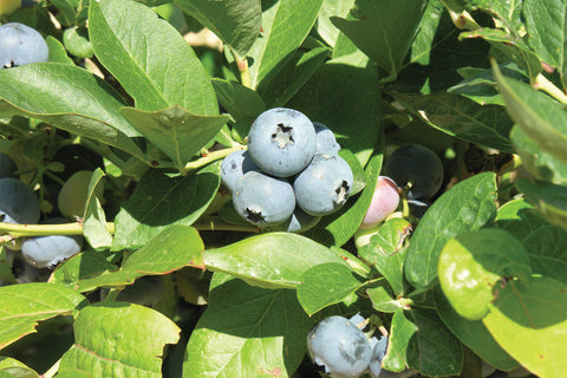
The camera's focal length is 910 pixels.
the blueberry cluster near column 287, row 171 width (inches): 1
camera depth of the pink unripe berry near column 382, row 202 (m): 0.23
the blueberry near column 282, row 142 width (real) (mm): 15
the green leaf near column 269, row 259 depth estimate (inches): 8
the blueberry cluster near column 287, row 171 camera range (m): 0.20
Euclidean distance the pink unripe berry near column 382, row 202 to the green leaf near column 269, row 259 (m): 0.04
